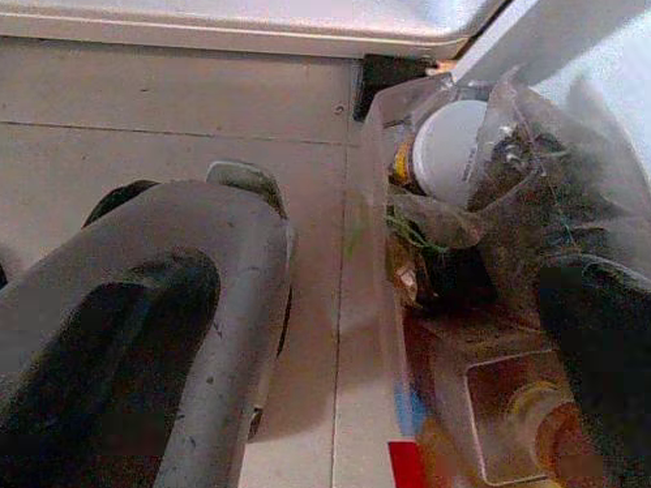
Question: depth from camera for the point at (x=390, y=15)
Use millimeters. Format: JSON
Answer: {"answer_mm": 456}

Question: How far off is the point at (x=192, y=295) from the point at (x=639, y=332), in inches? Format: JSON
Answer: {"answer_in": 2.7}

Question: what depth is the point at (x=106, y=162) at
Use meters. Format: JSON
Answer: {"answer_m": 0.545}

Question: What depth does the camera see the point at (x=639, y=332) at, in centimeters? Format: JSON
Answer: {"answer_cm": 7.3}

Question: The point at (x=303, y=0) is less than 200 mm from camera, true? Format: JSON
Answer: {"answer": false}

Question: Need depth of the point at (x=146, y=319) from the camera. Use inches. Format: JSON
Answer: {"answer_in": 2.9}

